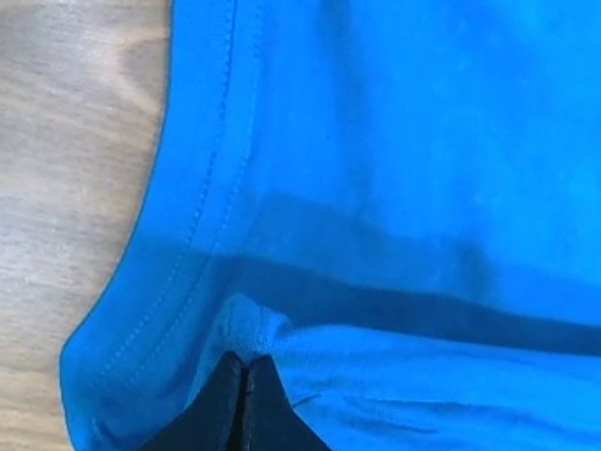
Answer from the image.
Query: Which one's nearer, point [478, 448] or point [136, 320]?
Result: point [136, 320]
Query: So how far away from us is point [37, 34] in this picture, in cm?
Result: 16.5
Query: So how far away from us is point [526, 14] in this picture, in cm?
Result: 18.0
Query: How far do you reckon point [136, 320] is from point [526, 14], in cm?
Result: 12.9
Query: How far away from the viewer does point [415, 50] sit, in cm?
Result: 17.9
